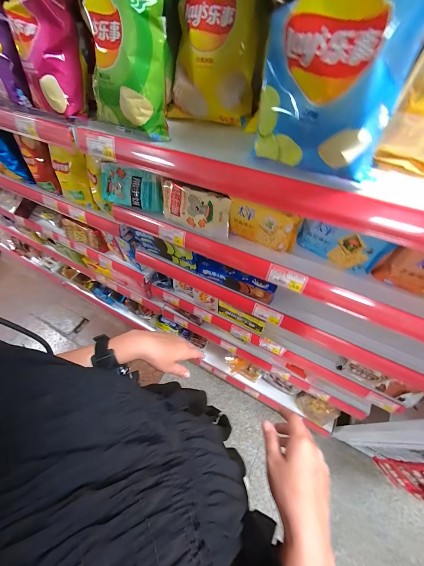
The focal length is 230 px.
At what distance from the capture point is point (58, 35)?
0.357m

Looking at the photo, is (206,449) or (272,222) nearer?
(206,449)

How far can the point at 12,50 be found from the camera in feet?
1.332

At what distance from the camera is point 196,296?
0.769 metres

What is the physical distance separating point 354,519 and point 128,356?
1.214 metres

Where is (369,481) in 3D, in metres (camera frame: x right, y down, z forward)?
(0.668, 0.840, 0.960)

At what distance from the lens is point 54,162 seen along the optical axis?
603 millimetres

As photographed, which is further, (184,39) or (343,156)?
(184,39)

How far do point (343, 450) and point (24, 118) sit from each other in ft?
5.212

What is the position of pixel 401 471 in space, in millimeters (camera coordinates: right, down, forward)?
(588, 584, 705)

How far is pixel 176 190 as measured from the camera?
0.466 meters

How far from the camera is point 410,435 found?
2.077ft

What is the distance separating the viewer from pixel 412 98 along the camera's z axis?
26.3 centimetres

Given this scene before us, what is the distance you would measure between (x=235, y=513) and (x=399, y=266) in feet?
1.399

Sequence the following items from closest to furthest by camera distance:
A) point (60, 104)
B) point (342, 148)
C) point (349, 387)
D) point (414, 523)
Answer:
point (342, 148) < point (60, 104) < point (349, 387) < point (414, 523)

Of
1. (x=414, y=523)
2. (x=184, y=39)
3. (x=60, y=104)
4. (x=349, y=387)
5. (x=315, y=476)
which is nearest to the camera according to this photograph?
(x=315, y=476)

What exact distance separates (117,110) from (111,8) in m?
0.106

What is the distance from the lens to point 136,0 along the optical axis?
0.279m

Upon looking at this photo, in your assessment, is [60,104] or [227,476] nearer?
[227,476]

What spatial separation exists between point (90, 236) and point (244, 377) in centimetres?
93.9

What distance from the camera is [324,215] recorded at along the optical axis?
308 millimetres

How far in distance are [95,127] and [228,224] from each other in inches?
12.07

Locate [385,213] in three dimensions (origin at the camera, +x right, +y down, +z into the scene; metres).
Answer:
(0.215, -0.086, 0.281)
